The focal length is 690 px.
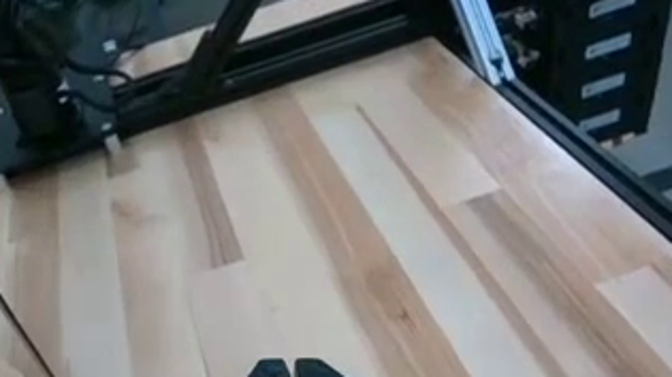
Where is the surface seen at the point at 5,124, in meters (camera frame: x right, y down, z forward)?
(-0.310, -0.062, 0.620)

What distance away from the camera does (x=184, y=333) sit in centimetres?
41.1

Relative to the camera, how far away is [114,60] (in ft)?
2.25

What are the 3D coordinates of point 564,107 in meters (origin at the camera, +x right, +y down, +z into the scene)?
(0.220, -0.077, 0.737)

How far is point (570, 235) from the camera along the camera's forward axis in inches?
17.02

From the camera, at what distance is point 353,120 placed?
577 millimetres

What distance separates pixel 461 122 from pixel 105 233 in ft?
0.92

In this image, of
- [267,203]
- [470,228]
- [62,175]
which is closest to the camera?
[470,228]

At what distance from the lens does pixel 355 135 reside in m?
0.56

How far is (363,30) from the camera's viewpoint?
66.3cm

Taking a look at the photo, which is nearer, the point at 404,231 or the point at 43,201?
the point at 404,231

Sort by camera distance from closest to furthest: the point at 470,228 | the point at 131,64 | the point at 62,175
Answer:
the point at 470,228 < the point at 62,175 < the point at 131,64

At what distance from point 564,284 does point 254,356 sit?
176 mm

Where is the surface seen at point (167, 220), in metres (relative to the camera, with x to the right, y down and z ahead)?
(-0.127, 0.024, 0.509)

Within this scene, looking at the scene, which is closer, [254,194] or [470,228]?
[470,228]

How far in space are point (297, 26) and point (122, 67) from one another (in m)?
0.19

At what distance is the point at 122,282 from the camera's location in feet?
1.51

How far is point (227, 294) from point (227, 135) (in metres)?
0.20

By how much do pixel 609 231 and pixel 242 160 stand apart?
0.885ft

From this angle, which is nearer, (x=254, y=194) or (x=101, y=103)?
(x=254, y=194)

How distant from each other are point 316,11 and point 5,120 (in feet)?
1.07

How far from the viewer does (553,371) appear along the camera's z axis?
0.35 m

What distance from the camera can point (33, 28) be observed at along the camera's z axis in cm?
53.6
